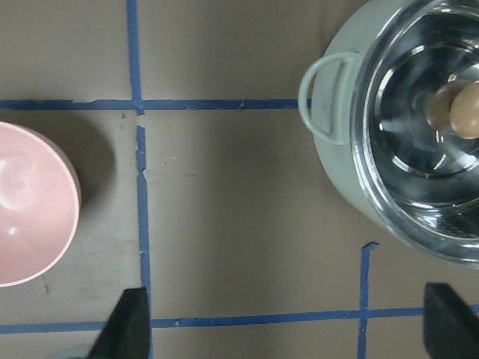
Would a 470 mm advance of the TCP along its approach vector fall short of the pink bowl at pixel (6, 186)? no
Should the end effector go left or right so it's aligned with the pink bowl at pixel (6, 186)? My answer: left.
